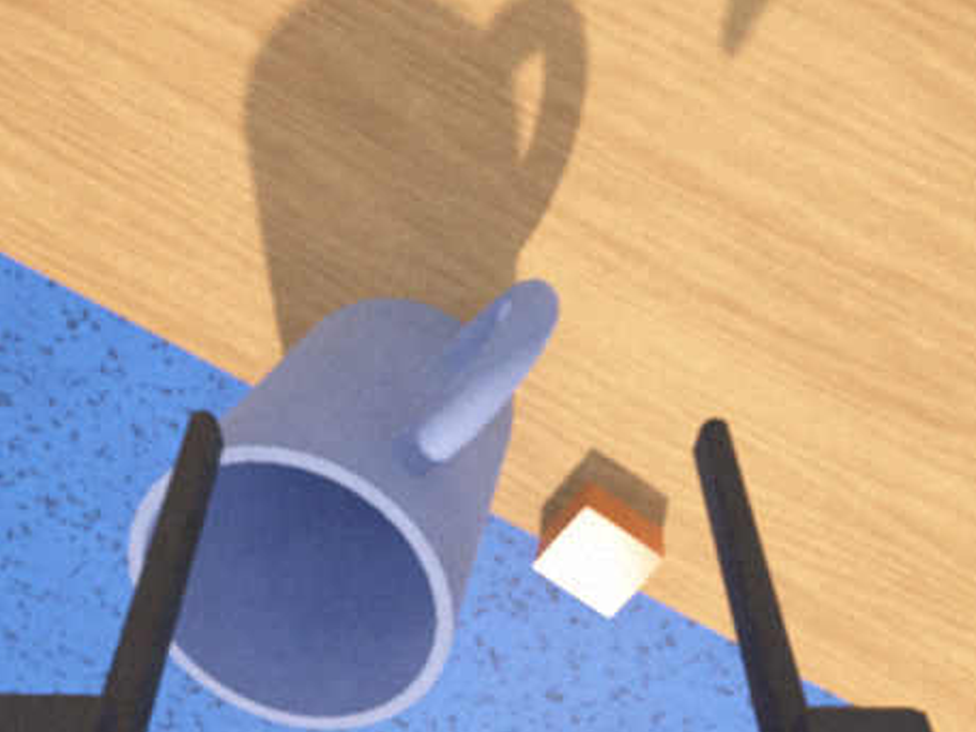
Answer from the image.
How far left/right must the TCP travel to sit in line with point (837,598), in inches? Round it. Around 4 inches right.
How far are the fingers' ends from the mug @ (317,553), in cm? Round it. approx 9 centimeters
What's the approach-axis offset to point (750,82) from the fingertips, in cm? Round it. Close to 8 centimeters.
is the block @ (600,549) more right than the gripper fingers Yes.
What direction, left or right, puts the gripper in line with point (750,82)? I'd say right.
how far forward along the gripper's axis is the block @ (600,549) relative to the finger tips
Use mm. 26 millimeters ahead.
